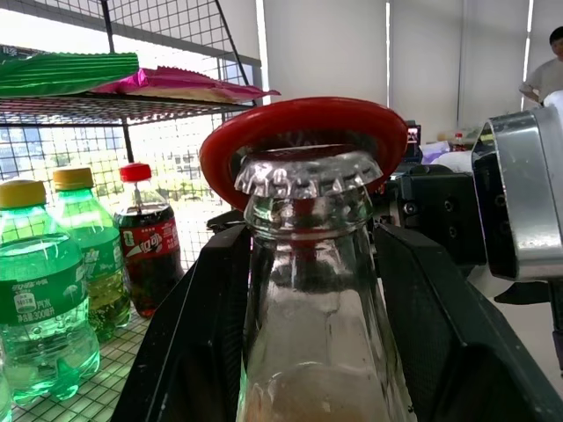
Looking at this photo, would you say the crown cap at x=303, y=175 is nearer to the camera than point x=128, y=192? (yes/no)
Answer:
yes
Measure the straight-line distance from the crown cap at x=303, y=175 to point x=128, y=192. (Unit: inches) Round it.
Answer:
12 in
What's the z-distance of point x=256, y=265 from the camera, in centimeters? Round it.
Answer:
9 cm
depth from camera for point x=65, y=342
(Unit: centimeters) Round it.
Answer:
25 cm
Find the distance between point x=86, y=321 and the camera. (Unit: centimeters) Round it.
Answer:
27 cm
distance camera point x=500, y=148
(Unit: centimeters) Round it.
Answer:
9 cm
